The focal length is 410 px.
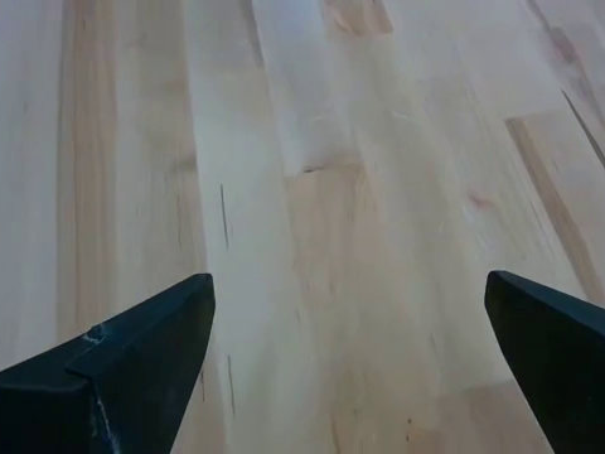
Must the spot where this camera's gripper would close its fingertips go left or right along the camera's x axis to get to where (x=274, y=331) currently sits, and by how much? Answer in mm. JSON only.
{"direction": "left", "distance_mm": 28}

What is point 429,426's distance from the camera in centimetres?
17.3

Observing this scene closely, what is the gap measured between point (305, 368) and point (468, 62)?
20.7 cm

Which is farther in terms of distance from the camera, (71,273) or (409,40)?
(409,40)

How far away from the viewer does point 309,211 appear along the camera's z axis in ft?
0.704

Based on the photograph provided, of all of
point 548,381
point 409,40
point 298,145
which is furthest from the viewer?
point 409,40

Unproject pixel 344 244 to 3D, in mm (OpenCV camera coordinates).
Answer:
(21, 8, 207)

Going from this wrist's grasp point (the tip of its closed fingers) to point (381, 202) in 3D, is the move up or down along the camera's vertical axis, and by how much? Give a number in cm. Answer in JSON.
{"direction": "up", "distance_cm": 3.1}

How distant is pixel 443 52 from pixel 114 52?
0.680 feet

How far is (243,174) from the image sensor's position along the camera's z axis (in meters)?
0.224

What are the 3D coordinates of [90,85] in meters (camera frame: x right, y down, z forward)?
(-0.128, -0.086, 0.252)

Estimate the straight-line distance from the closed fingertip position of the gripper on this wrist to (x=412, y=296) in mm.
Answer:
95

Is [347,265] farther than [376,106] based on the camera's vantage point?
No

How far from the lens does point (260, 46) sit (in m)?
0.261

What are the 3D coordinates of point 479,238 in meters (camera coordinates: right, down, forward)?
(0.090, 0.006, 0.206)

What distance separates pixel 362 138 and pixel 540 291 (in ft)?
0.517

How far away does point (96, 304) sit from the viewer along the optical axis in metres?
0.198

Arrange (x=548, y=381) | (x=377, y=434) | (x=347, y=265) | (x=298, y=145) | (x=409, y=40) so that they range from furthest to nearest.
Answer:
(x=409, y=40) → (x=298, y=145) → (x=347, y=265) → (x=377, y=434) → (x=548, y=381)

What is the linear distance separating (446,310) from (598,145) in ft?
0.448

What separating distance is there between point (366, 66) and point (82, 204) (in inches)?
7.12

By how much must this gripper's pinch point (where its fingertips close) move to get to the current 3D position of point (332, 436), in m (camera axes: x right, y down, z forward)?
(-0.002, 0.070, 0.064)

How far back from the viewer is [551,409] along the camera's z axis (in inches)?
3.23

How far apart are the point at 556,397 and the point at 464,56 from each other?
0.757ft

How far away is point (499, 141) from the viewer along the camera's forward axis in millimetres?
229

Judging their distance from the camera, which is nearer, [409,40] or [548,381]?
[548,381]

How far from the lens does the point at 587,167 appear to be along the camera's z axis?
0.221 meters

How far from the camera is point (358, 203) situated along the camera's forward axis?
0.215 metres
